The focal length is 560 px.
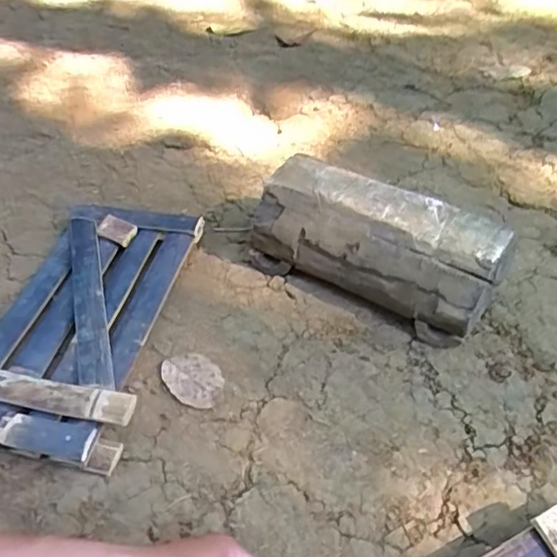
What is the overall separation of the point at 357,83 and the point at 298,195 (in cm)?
50.9

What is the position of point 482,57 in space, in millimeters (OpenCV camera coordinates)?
(419, -456, 1151)

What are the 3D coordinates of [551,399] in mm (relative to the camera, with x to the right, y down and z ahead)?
(293, 130, 599)

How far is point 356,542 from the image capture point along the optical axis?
19.80 inches

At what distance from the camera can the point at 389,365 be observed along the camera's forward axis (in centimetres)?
63.1

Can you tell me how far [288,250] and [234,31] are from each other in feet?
2.423

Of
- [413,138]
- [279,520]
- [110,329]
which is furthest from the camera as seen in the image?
[413,138]

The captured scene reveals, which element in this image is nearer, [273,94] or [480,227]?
[480,227]

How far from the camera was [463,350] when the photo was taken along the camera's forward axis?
25.27 inches

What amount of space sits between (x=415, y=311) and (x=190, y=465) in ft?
0.967

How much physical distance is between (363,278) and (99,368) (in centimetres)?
31.1

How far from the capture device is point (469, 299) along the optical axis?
0.592 metres

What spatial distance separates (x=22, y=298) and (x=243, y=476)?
0.361m

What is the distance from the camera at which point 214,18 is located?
1.228 m

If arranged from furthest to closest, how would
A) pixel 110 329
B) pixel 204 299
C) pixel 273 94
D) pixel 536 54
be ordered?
pixel 536 54, pixel 273 94, pixel 204 299, pixel 110 329

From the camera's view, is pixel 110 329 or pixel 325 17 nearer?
pixel 110 329

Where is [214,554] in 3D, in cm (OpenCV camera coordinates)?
(-4.7, 20.2, 40.9)

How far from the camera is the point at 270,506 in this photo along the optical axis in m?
0.525

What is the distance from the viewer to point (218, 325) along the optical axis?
678 mm

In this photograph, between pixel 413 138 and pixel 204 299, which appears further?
pixel 413 138

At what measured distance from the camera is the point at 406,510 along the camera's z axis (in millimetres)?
521

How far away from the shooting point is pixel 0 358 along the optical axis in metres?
0.627

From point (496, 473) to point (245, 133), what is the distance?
65.9cm
